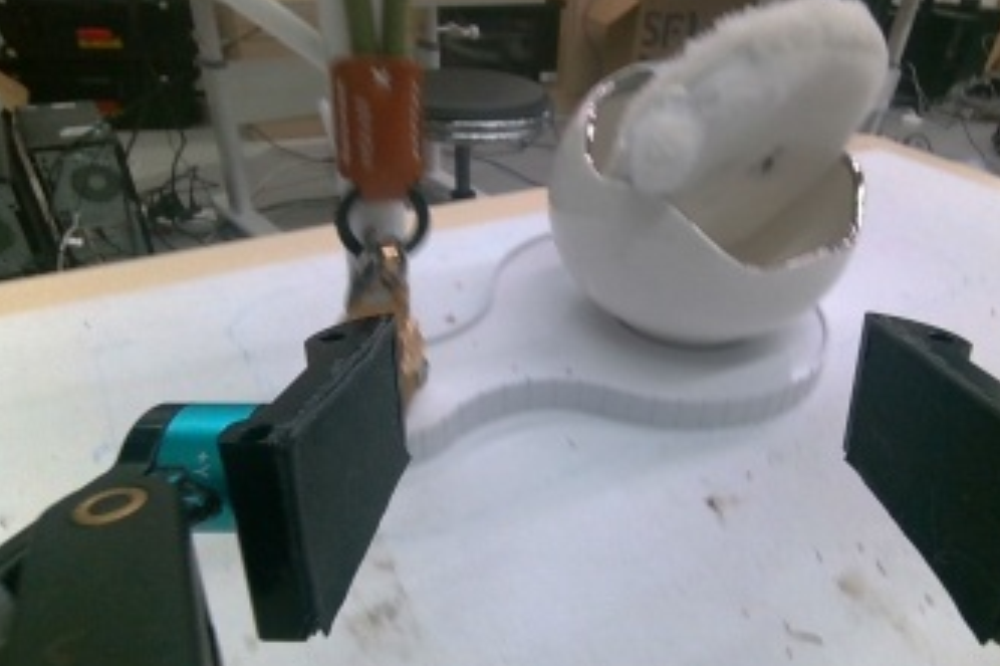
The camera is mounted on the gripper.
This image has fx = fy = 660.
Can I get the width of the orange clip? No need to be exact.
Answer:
2 centimeters
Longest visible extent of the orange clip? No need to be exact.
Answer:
4 centimeters
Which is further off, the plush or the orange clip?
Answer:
The plush
